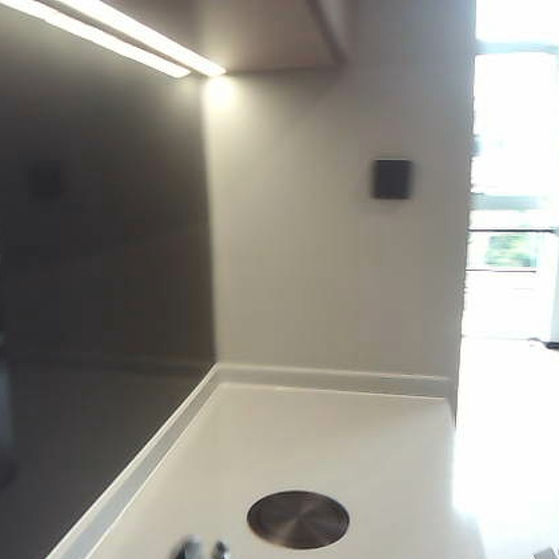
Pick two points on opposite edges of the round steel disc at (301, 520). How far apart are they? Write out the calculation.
Real span ≈ 16.7 cm
Edges: (247, 520), (348, 520)
Span in the image = 348 - 247 = 101 px
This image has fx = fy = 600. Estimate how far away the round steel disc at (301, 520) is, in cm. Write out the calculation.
Depth = focal length * real span / span in the image = 600 * 16.7 / 101 = 99.2 cm
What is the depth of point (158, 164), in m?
1.180
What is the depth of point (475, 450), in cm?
275.3
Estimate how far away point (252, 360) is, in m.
1.589
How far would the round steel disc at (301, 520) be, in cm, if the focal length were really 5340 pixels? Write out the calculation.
Depth = focal length * real span / span in the image = 5340 * 16.7 / 101 = 883.0 cm
